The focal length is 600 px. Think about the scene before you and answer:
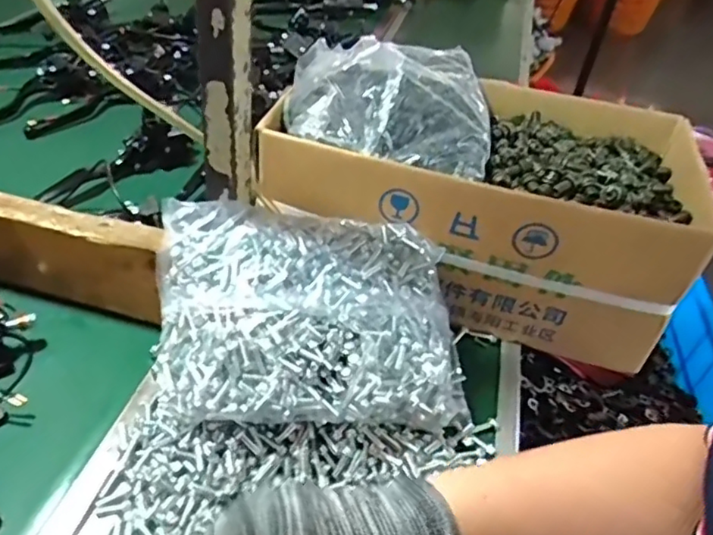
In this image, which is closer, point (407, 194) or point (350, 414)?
point (350, 414)

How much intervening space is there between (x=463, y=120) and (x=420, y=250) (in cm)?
12.3

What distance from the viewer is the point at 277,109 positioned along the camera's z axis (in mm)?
571

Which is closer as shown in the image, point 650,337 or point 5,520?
point 5,520

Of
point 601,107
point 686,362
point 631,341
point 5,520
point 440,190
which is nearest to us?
point 5,520

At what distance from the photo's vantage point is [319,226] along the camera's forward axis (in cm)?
49.9

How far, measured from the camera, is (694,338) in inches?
34.82

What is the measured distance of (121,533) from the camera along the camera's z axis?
0.394 metres

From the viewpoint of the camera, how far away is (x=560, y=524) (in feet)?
0.973

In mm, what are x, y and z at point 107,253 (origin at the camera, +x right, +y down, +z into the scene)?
(-213, -12, 494)

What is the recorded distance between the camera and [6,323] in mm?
491

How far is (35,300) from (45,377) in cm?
9.7

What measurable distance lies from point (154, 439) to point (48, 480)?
3.21 inches

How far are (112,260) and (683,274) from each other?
0.465 m

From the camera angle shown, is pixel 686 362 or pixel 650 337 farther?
pixel 686 362

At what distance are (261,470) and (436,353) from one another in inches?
6.28

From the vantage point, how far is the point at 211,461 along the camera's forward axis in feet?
1.380

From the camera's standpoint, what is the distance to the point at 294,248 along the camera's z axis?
473 mm

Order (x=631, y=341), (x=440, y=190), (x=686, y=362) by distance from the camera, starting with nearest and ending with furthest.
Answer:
(x=440, y=190) < (x=631, y=341) < (x=686, y=362)

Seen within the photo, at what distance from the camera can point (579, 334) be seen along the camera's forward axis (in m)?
0.560

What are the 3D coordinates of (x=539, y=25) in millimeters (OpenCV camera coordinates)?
(682, -909, 2294)

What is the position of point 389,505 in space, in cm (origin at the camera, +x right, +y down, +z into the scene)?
(1.5, 10.9, 27.4)

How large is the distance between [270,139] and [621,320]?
0.346 metres
